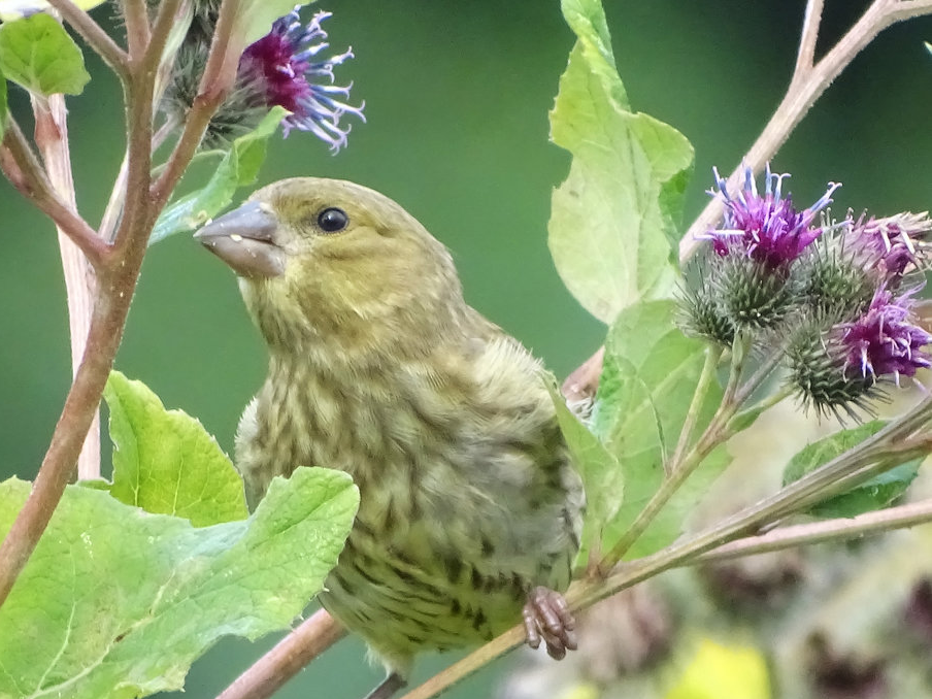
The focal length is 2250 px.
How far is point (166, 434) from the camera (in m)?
0.347
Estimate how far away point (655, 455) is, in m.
0.333
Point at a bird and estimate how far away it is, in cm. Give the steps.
Position in the image: (402, 428)
Edge pixels: (297, 177), (491, 635)
Span in pixels = sqrt((491 - 297)**2 + (635 - 177)**2) = 497 px
Actual span ~ 9.6 cm
Distance from the camera = focal length * actual span / span in pixels = 2250 * 9.6 / 497 = 43.5 cm
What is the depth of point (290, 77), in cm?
35.4
